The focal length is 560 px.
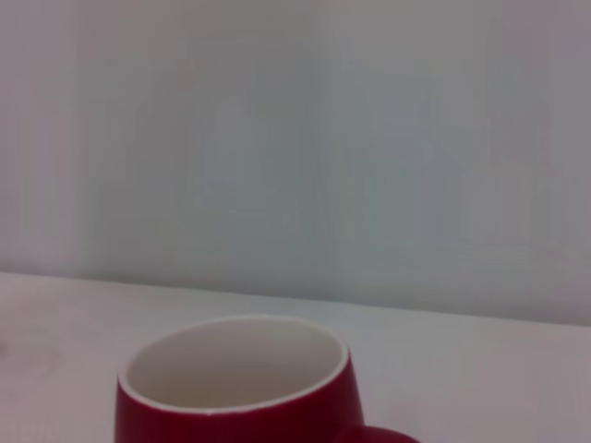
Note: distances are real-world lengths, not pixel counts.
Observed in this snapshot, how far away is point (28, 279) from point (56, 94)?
0.205m

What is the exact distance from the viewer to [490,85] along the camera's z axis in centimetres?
46.3

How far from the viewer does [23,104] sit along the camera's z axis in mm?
581

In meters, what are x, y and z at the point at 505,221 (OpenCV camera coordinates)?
(0.176, -0.002, 0.487)

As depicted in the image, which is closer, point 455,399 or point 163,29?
point 455,399

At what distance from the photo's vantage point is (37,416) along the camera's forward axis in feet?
1.182

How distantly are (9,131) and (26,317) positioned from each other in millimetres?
206

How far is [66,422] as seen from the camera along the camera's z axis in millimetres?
355

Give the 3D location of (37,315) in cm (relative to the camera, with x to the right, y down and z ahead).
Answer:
(-24.5, 8.6, 52.3)

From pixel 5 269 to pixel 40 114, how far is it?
0.186 meters

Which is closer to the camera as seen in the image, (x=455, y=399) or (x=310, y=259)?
(x=455, y=399)

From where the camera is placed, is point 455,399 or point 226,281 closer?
point 455,399

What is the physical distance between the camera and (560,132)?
0.458m

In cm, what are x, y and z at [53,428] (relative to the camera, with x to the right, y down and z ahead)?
(-15.3, 12.7, 34.8)

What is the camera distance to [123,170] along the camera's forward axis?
571mm

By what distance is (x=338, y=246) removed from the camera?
533mm

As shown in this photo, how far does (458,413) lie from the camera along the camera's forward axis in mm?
359

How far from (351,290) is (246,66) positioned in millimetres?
233

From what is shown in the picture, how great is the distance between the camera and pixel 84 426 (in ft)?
1.149

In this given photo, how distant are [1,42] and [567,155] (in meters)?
0.548

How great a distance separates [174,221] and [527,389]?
35.8 cm
